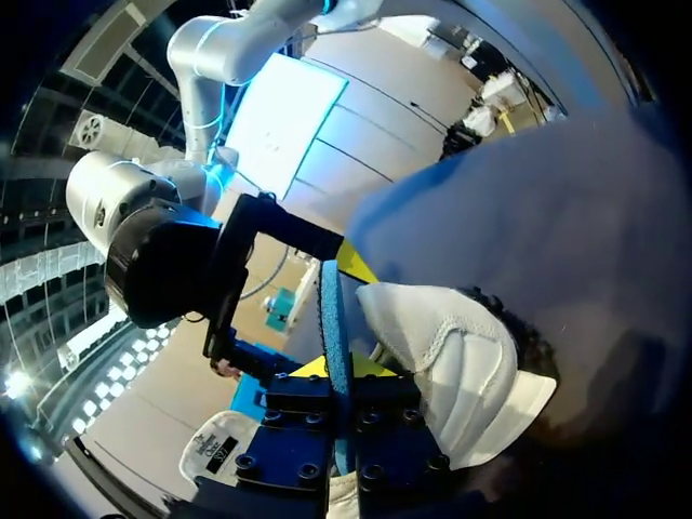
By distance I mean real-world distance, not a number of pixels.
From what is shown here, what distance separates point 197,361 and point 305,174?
89.70 inches

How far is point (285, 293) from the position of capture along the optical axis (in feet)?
6.658

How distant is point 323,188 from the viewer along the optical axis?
2.039m

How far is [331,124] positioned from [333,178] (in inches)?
21.16

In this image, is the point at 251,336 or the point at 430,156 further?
the point at 251,336

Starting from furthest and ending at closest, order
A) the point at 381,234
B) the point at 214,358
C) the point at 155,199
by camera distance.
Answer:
1. the point at 381,234
2. the point at 214,358
3. the point at 155,199

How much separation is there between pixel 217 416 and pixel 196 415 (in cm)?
225.4

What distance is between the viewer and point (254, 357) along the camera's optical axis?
157mm

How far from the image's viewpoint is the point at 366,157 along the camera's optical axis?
6.510 ft

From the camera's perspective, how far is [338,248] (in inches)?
5.67

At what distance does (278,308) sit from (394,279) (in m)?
1.665

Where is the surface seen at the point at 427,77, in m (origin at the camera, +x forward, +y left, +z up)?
(1.713, -0.898, 2.017)

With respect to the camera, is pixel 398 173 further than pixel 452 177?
Yes

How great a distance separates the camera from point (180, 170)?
0.729ft

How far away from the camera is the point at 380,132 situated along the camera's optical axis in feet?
6.309

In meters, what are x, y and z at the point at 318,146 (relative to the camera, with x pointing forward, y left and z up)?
(1.891, 0.236, 1.087)

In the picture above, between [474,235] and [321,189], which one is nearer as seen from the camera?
[474,235]

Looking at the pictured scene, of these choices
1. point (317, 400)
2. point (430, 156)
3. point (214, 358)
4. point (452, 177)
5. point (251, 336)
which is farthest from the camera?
point (251, 336)

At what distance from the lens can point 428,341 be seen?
0.271 feet

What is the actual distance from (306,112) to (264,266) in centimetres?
149.2

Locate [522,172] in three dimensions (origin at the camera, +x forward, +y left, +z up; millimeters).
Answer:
(173, -190, 99)

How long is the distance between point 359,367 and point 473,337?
0.052m

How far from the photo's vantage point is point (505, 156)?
208 mm
